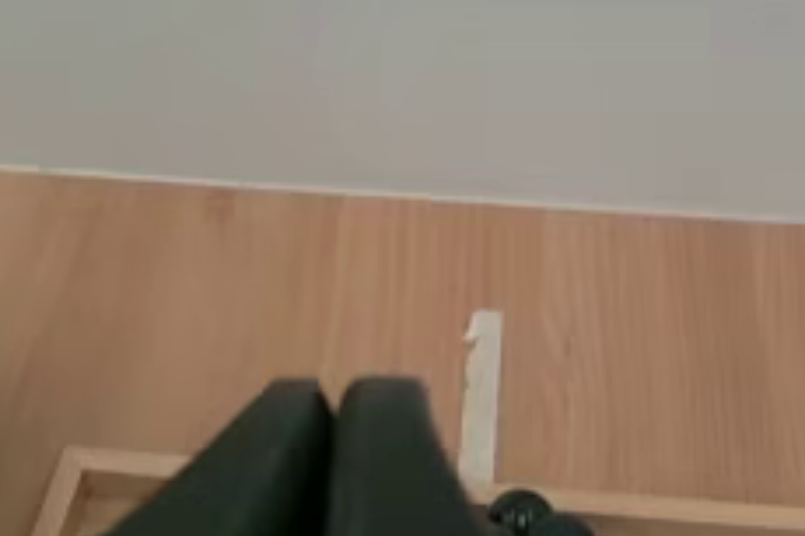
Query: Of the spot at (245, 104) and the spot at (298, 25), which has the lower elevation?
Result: the spot at (245, 104)
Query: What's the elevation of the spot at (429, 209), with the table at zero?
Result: 0 millimetres
